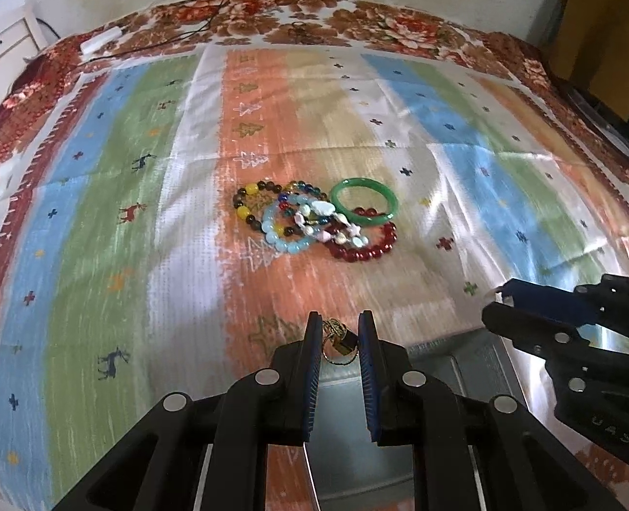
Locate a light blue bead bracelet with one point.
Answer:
(286,235)

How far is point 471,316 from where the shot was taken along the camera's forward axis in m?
0.252

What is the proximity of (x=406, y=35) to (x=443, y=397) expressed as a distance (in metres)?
0.998

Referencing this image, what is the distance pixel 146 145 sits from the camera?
346 mm

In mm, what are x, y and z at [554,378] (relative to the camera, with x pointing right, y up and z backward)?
(91, -49, -81)

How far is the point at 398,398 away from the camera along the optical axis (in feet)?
0.231

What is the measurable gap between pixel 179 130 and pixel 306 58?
34.9 centimetres

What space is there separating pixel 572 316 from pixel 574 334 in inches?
1.11

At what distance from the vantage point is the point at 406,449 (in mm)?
185

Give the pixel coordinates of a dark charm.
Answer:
(338, 343)

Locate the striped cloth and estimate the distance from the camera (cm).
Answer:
[105,230], 26.7 cm

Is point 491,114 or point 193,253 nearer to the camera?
point 193,253

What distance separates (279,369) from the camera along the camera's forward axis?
0.083 m

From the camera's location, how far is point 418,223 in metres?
0.316

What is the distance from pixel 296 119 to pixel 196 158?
15.8cm

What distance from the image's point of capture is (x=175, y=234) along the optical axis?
27.4 centimetres

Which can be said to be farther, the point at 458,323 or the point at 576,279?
the point at 576,279

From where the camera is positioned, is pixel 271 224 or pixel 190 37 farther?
pixel 190 37

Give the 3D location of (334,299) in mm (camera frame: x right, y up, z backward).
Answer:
(17, -38, -256)

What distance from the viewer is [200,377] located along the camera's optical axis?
204 millimetres
